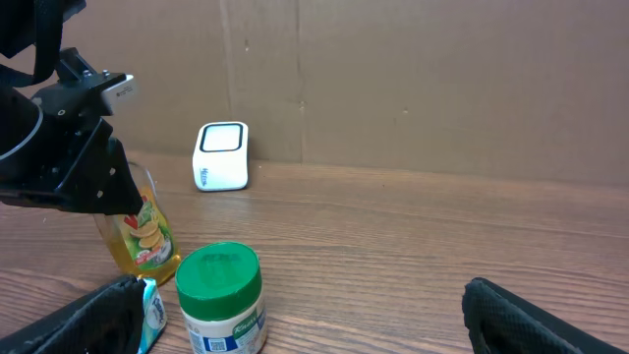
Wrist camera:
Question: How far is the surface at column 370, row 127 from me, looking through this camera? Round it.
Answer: 23 inches

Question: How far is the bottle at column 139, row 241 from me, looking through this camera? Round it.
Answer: 12 inches

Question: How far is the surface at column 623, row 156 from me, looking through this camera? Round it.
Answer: 20 inches

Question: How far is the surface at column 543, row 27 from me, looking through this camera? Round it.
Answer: 18 inches

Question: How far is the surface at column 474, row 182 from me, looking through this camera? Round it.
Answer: 22 inches

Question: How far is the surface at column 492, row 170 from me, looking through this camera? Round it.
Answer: 23 inches

